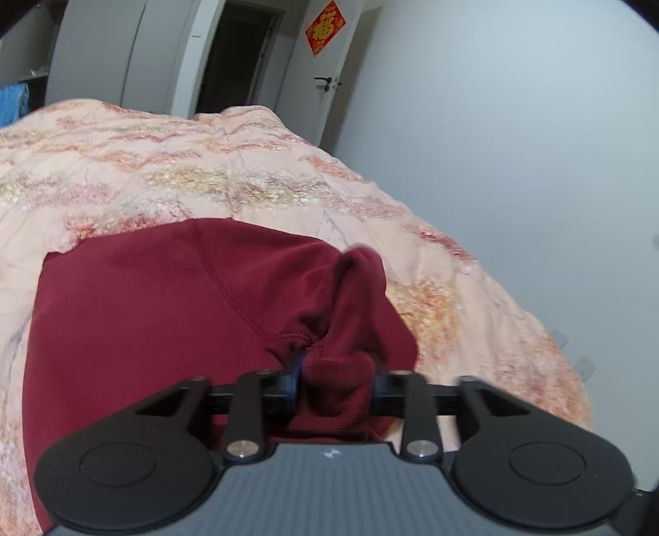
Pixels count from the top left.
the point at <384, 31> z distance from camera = 1.78 metres
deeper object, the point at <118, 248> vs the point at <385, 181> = The point at <385, 181>
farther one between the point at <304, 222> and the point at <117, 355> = The point at <304, 222>
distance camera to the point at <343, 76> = 2.24 metres
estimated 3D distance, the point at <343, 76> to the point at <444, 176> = 1.50 metres
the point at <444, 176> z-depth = 1.58 metres
